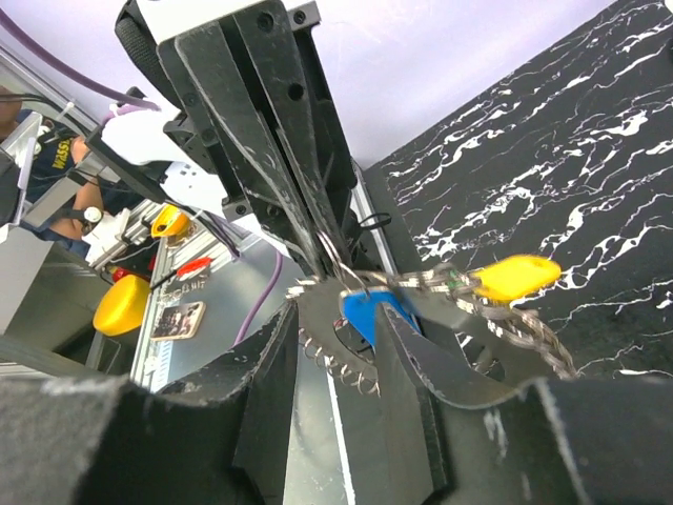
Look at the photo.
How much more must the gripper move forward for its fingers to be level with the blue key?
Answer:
0.010 m
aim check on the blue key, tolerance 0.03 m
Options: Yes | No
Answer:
Yes
